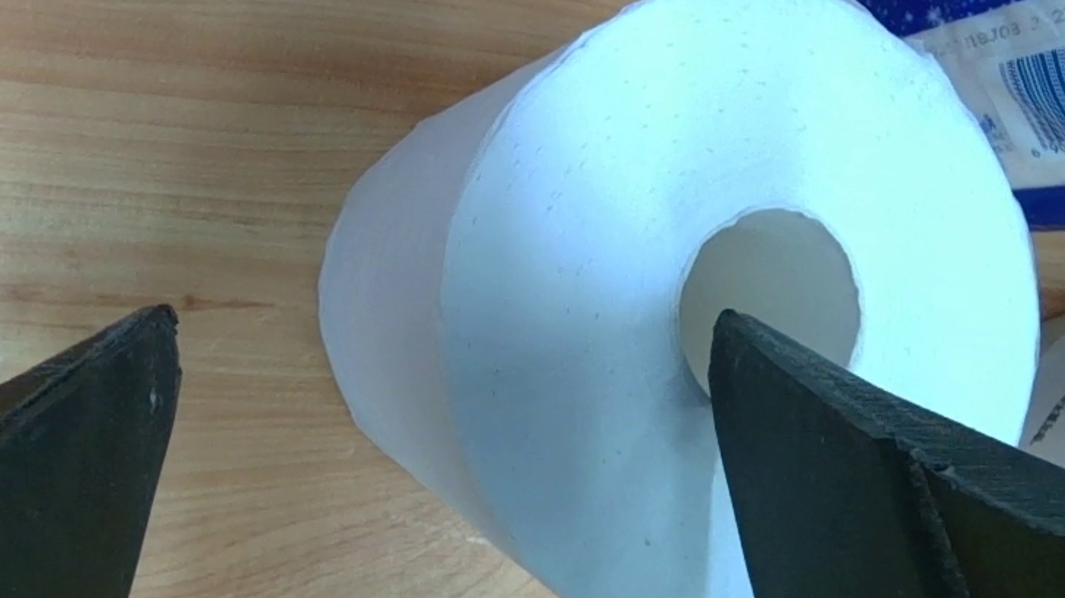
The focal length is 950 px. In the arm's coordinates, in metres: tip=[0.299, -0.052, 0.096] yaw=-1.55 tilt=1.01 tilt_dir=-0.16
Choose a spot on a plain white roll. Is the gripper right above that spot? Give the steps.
Plain white roll: pixel (595, 318)
Spot straight below the gripper: (441, 337)
Offset right in the image ≈ 0.021 m
Offset up in the image ≈ 0.004 m
Image right, in the arm's axes = (cos(yaw), sin(yaw)) = (cos(-1.55), sin(-1.55)) = (0.021, -1.000)
Image up, in the arm's axes = (-sin(yaw), cos(yaw)) = (1.000, 0.021)
Move = offset right × image right + offset up × image up = 0.021 × (0.021, -1.000) + 0.004 × (1.000, 0.021) = (0.004, -0.021) m
Goal = tip + move = (0.299, -0.052) + (0.004, -0.021) = (0.303, -0.073) m
Distance to move = √(0.004² + (-0.021)²) = 0.021 m
Lined up (within 0.02 m)? 0.021 ≥ 0.02, so no
